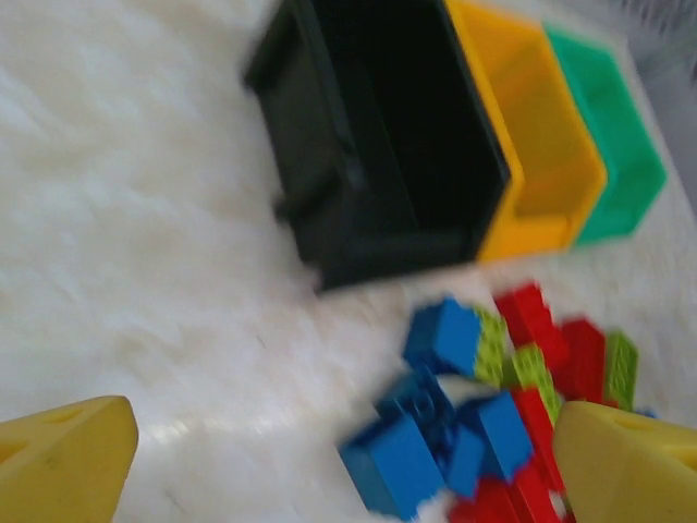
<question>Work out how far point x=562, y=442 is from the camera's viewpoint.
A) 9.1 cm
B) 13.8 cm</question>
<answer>A) 9.1 cm</answer>
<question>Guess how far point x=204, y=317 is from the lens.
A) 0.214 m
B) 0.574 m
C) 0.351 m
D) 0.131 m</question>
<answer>A) 0.214 m</answer>
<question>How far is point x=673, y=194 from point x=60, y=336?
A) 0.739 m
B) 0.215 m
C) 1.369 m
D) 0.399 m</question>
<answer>A) 0.739 m</answer>
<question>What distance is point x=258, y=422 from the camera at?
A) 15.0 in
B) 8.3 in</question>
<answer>B) 8.3 in</answer>
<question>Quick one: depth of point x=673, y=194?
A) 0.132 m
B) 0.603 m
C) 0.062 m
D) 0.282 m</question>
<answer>B) 0.603 m</answer>
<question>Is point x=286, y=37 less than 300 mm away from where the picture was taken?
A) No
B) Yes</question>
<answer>B) Yes</answer>
